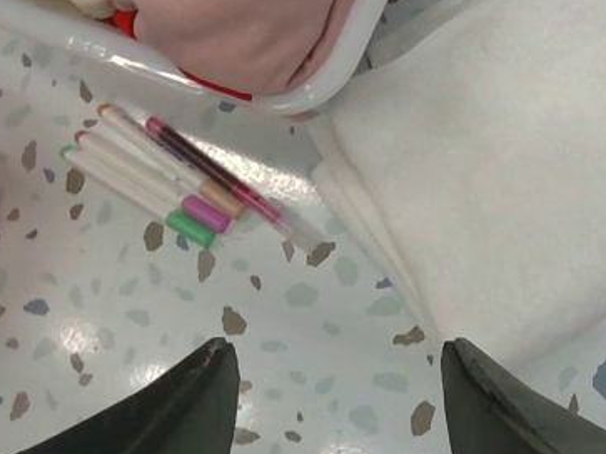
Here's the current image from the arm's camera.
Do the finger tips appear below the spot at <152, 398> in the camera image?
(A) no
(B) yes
A
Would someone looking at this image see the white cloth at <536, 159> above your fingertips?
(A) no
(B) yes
B
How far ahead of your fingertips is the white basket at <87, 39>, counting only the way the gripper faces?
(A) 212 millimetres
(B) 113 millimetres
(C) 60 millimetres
A
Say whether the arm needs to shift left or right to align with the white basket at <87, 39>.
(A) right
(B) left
B
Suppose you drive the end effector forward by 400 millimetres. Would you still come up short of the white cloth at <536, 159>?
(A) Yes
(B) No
B
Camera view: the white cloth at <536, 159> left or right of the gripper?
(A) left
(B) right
B
